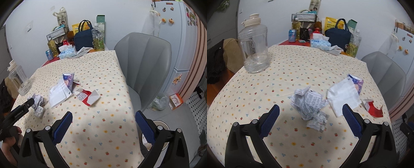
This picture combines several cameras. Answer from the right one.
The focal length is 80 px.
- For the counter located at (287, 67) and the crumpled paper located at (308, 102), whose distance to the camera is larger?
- the counter
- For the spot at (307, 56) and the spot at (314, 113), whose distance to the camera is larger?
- the spot at (307, 56)
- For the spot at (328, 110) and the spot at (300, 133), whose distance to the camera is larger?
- the spot at (328, 110)
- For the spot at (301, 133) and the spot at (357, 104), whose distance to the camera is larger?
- the spot at (357, 104)
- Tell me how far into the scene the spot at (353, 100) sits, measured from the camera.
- 192 mm
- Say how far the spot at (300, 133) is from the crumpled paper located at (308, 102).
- 69 mm
